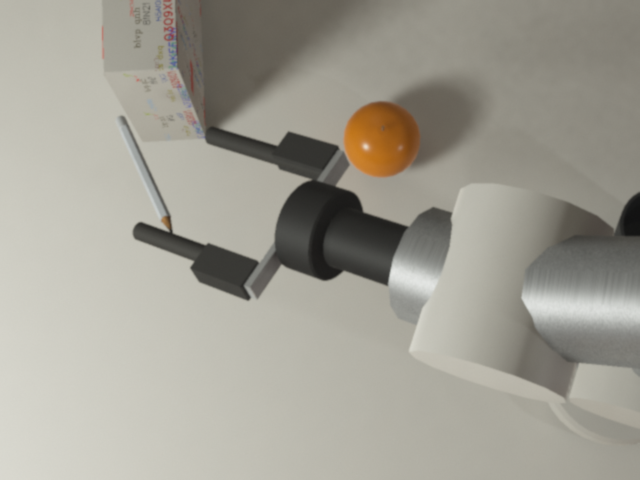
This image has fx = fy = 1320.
What is the depth value of the pencil at 144,172, in feet? Digits only.

3.4

how far away is the pencil at 144,172 from the spot at pixel 632,63
Use feet. Digits only.

1.7

What depth does the camera see the spot at pixel 293,184 at, in feet? Digits only.

4.1

whats closer to the camera the spot at pixel 153,187 or the spot at pixel 632,63

spot at pixel 153,187

Does the camera see the spot at pixel 529,389 at a greater distance than the spot at pixel 516,90?

no

How long would a straight line from the spot at pixel 94,21 to the spot at pixel 377,146 be, in feet? Digits only.

1.0

Tell me how far into the scene the spot at pixel 377,146 sits, measured from the camera. Use feet. Digits only.

3.9

